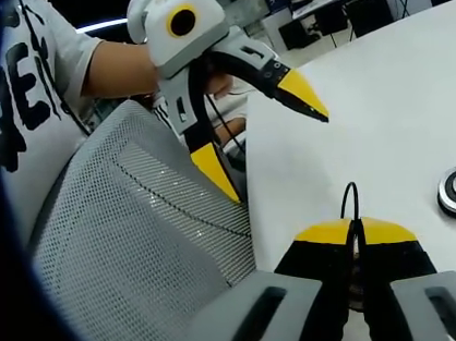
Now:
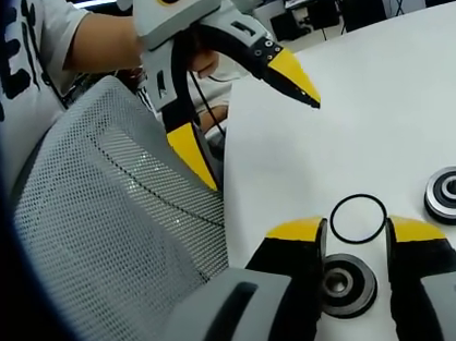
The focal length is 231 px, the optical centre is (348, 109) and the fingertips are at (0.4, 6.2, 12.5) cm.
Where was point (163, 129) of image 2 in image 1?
[186, 149]
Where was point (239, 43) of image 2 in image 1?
[249, 66]
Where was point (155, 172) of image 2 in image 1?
[178, 186]
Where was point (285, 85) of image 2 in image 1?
[295, 103]
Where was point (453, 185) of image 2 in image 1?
out of view
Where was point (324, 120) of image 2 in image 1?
[336, 127]
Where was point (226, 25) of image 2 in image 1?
[236, 50]
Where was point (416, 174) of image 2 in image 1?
[427, 174]
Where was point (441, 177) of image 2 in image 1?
[452, 174]
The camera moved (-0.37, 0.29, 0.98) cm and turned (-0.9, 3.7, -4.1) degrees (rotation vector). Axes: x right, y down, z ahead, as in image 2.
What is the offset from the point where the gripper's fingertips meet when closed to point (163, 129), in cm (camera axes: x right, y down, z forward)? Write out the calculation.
Same point in image 1: (186, 149)
Lens distortion: too large to triangulate
Estimated depth ~ 20.0 cm
Right of the camera ~ -21.1 cm
Down from the camera ~ 2.2 cm
Offset = (right, down, depth) - fingertips = (-21.1, 2.2, 20.0) - (0.4, 6.2, 12.5) = (-21.5, -4.0, 7.5) cm
Between the fingers? no
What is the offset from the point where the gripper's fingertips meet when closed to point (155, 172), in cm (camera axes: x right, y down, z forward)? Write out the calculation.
Same point in image 1: (178, 186)
Lens distortion: too large to triangulate
Estimated depth ~ 16.5 cm
Right of the camera ~ -19.4 cm
Down from the camera ~ 6.3 cm
Offset = (right, down, depth) - fingertips = (-19.4, 6.3, 16.5) - (0.4, 6.2, 12.5) = (-19.8, 0.1, 4.0) cm
Between the fingers? no
